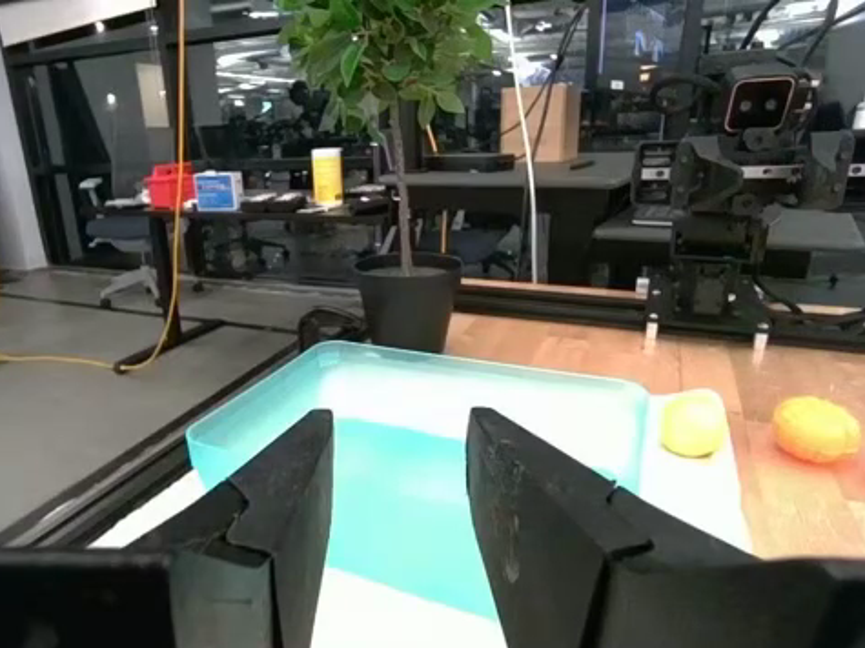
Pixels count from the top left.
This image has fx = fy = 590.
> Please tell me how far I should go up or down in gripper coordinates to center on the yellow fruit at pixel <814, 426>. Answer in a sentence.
The up/down offset of the yellow fruit at pixel <814, 426> from the tool axis, in the end effector's frame, is 5.8 inches down.
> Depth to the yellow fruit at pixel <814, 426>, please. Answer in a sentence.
The yellow fruit at pixel <814, 426> is at a depth of 16.2 inches.
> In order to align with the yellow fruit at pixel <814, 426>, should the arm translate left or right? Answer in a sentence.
For alignment with the yellow fruit at pixel <814, 426>, the direction of travel is right.
